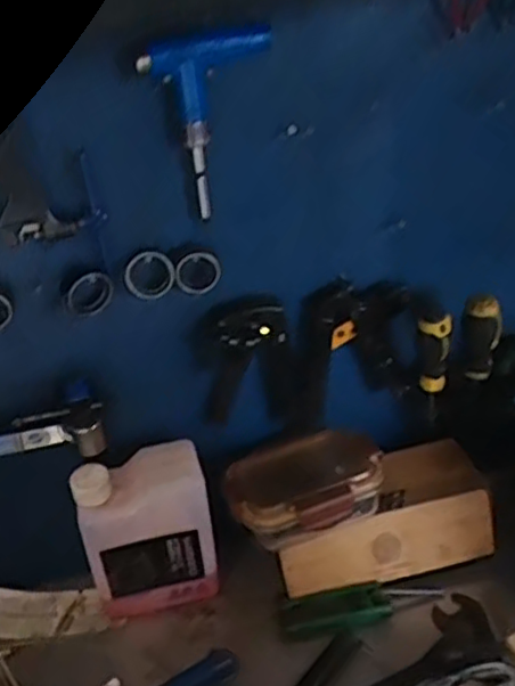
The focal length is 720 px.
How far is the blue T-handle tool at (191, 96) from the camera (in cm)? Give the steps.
Edge pixels: (267, 26), (201, 220)
True span across the view ≈ 16.2 cm
Span in pixels = √((267 − 201)² + (220 − 26)²) = 205 px
Distance from the camera = focal length × true span / span in pixels = 720 × 16.2 / 205 = 56.9 cm
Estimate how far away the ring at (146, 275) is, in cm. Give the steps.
Edge pixels: (123, 275), (175, 275)
True span across the view ≈ 4.4 cm
Span in pixels = 175 − 123 = 52 px
Distance from the camera = focal length × true span / span in pixels = 720 × 4.4 / 52 = 60.9 cm
